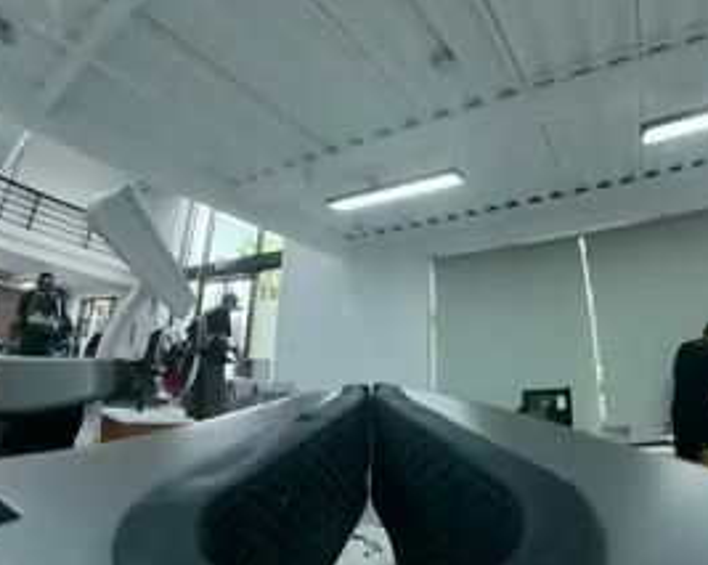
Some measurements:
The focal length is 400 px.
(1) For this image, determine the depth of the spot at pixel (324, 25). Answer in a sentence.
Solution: The spot at pixel (324, 25) lies at roughly 184.3 cm from the camera.
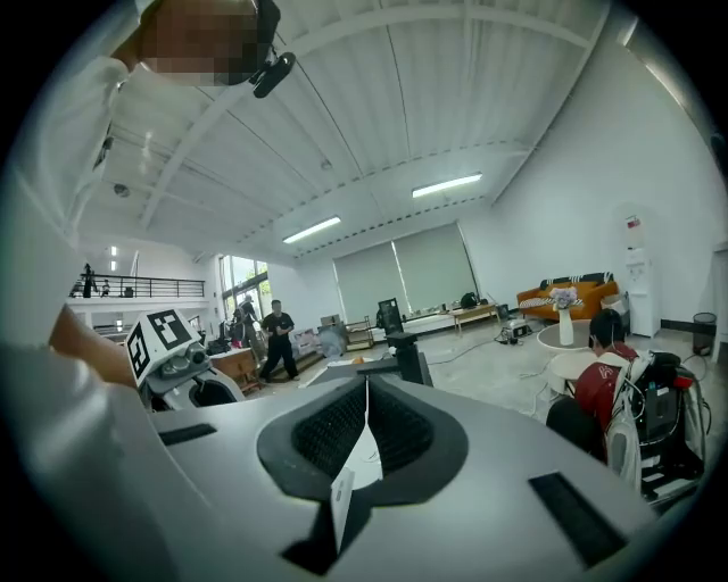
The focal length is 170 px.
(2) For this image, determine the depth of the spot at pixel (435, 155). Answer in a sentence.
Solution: The spot at pixel (435, 155) lies at roughly 206.2 cm from the camera.
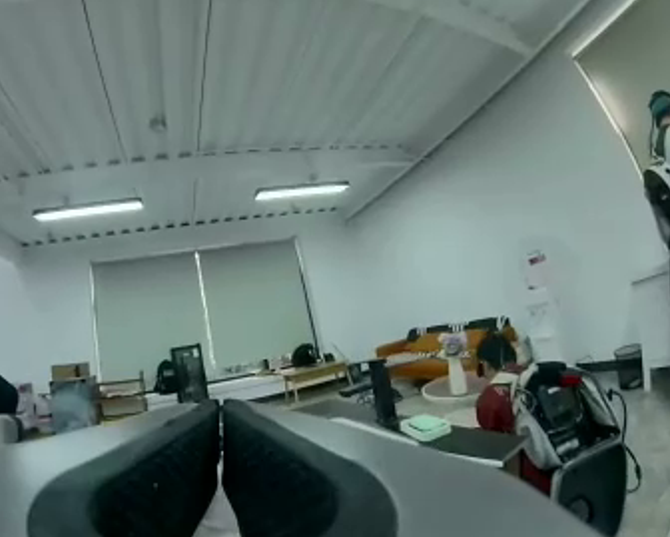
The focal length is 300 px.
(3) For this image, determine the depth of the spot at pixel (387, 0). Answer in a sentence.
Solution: The spot at pixel (387, 0) lies at roughly 158.6 cm from the camera.
